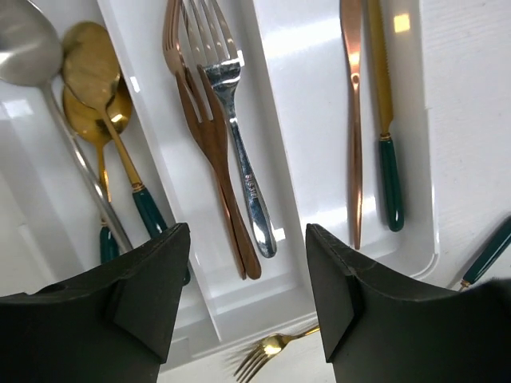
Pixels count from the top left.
Q1. Say whether the arm needs to shift left or right to align with the silver spoon at (30, 48).
A1. left

Q2. Determine how far the end effector tips are from the green handle at (394, 207). (in centimeters) Leave out the unit.
A2. 16.2

Q3. How far left/right must the TCP travel to sit in line with the gold spoon at (85, 121) in centimeters? Leave out the unit. Positive means left.
A3. +9.9

Q4. Identify the one nearer the gripper fingertips: the silver fork at (222, 65) or the gold fork at (268, 347).
A4. silver fork

